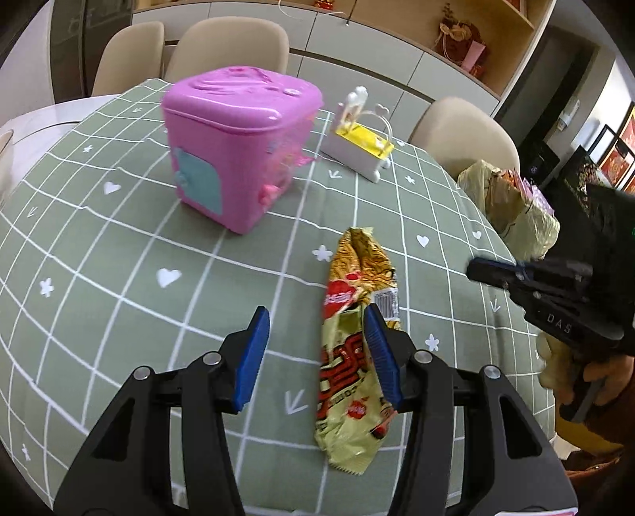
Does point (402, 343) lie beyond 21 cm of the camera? No
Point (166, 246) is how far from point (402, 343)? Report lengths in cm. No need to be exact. 15 cm
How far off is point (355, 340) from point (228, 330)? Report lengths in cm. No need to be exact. Somewhere around 7 cm.
